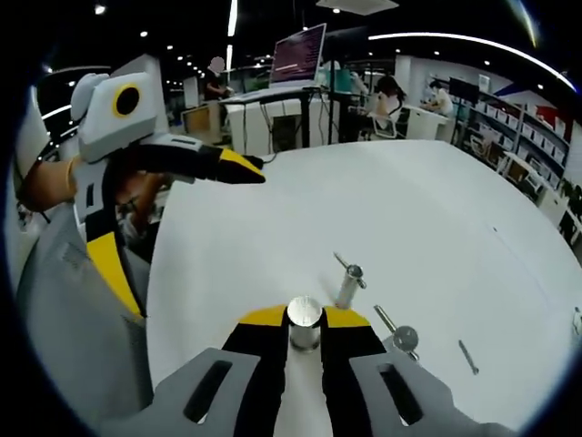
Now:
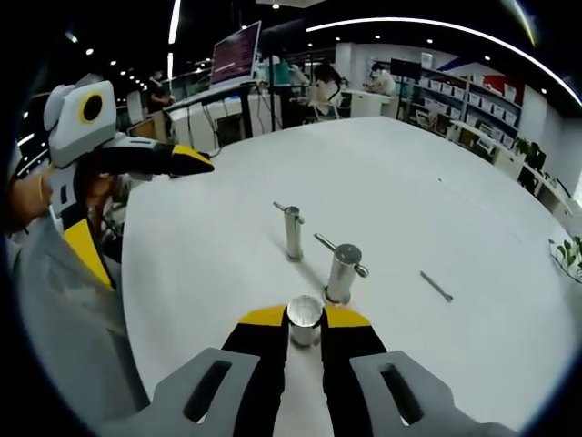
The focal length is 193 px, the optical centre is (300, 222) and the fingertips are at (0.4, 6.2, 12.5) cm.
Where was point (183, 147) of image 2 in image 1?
[232, 152]
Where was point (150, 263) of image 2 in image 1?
[182, 264]
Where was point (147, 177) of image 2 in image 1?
[189, 179]
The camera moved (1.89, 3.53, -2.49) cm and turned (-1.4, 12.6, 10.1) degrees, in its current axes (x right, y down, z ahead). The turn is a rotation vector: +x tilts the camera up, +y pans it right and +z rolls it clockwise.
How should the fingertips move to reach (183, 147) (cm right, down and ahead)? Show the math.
Same point in image 1: (232, 152)
Lens distortion: too large to triangulate
Estimated depth ~ 16.0 cm
Right of the camera ~ -11.9 cm
Down from the camera ~ -7.7 cm
Offset = (right, down, depth) - fingertips = (-11.9, -7.7, 16.0) - (0.4, 6.2, 12.5) = (-12.3, -13.9, 3.5) cm
Would the fingertips close on that exact spot? no
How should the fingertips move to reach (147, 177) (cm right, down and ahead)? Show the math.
Same point in image 1: (189, 179)
Lens distortion: too large to triangulate
Estimated depth ~ 15.2 cm
Right of the camera ~ -16.0 cm
Down from the camera ~ -4.8 cm
Offset = (right, down, depth) - fingertips = (-16.0, -4.8, 15.2) - (0.4, 6.2, 12.5) = (-16.4, -11.0, 2.7) cm
Would the fingertips close on that exact spot? no
